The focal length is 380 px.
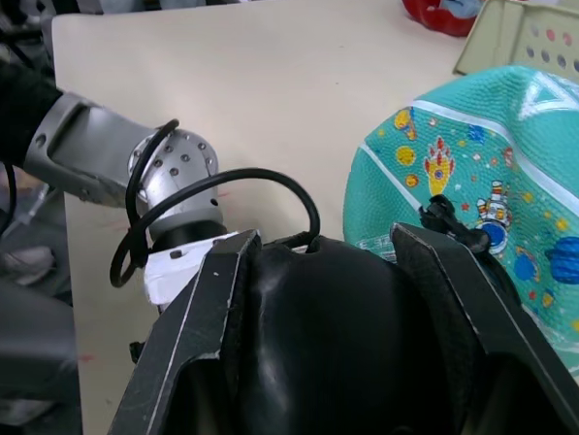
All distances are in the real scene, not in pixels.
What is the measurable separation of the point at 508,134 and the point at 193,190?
0.170 m

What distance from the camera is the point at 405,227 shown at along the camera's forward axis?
9.6cm

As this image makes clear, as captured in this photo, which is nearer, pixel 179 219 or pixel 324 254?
pixel 324 254

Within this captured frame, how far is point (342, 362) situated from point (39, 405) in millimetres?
1122

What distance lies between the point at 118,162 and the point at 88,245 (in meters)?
0.101

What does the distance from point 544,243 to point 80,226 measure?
33.3cm

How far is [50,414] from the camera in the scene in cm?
89.3

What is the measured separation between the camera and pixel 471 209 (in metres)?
0.207

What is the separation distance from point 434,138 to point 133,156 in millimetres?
192

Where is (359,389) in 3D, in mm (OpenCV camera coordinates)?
(12, 30, 65)

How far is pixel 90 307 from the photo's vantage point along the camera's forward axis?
272mm

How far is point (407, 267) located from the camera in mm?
91

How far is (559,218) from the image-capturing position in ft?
0.539

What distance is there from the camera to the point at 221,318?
0.065 meters

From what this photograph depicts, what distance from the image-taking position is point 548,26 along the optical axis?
1.326 ft

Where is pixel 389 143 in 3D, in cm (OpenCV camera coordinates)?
(6.6, -4.9, 24.8)

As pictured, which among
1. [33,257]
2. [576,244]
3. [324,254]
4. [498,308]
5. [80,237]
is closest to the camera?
[498,308]

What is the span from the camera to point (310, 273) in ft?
0.256

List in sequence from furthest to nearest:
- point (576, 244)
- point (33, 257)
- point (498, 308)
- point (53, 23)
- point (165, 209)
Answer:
point (33, 257) > point (53, 23) > point (165, 209) > point (576, 244) > point (498, 308)

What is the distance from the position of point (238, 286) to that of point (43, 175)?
0.762 ft

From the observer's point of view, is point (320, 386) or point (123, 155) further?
point (123, 155)

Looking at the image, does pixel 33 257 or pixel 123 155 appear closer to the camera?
pixel 123 155

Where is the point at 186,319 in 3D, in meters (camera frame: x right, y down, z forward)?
(-0.018, 0.018, 0.066)
